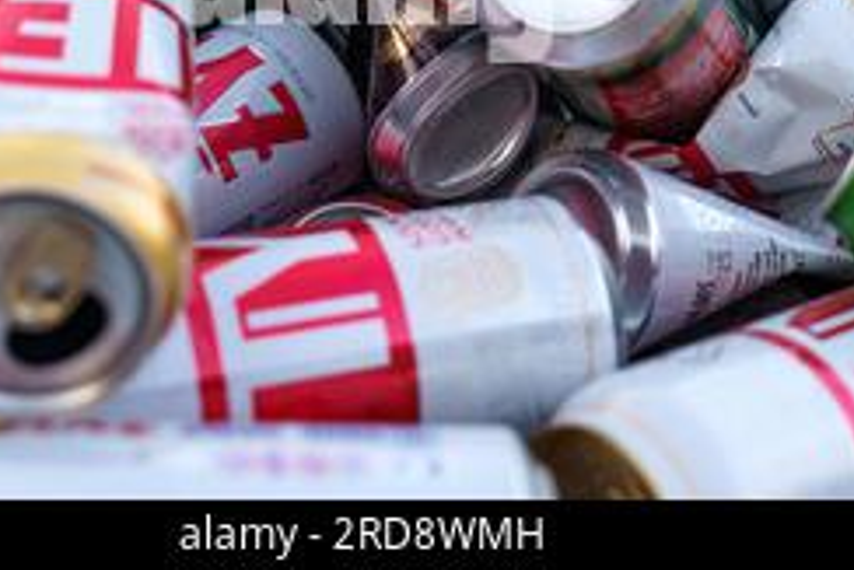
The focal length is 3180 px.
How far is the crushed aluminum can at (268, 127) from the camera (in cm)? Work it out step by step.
Endpoints: (261, 22), (261, 227)
True size ≈ 5.2 cm
Apparent size = 227 − 22 = 205 px
Distance = focal length × true size / apparent size = 3180 × 5.2 / 205 = 80.7 cm
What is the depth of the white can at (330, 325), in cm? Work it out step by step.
Endpoints: (100, 408), (619, 361)
True size ≈ 11.6 cm
Apparent size = √((619 − 100)² + (408 − 361)²) = 521 px
Distance = focal length × true size / apparent size = 3180 × 11.6 / 521 = 70.8 cm
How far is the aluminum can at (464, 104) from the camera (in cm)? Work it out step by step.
Endpoints: (453, 26), (453, 202)
True size ≈ 4.4 cm
Apparent size = 202 − 26 = 176 px
Distance = focal length × true size / apparent size = 3180 × 4.4 / 176 = 79.5 cm
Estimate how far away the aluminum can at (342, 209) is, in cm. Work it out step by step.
Endpoints: (291, 223), (406, 203)
True size ≈ 2.9 cm
Apparent size = √((406 − 291)² + (223 − 203)²) = 117 px
Distance = focal length × true size / apparent size = 3180 × 2.9 / 117 = 78.8 cm
